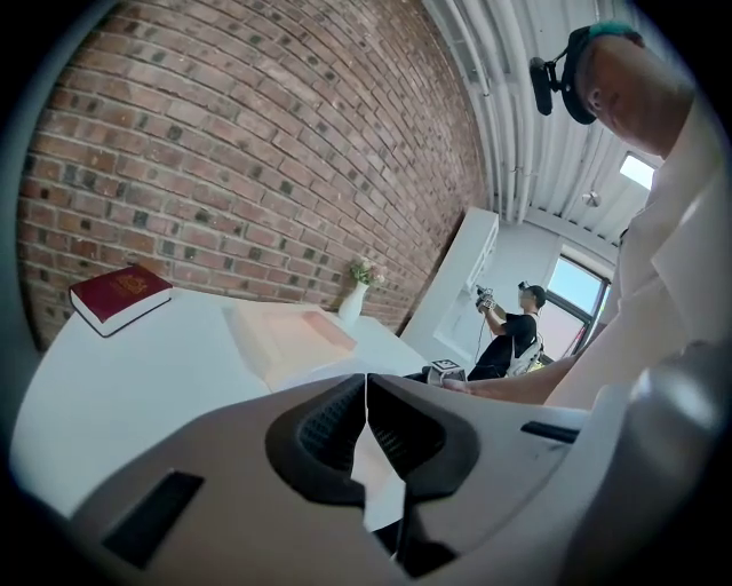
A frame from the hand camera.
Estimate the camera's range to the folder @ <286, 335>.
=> about 52.5 cm
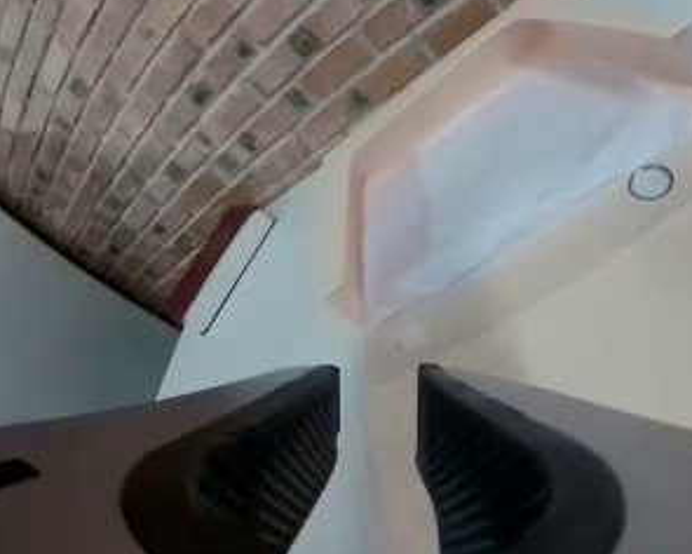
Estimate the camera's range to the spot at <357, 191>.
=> about 39.0 cm
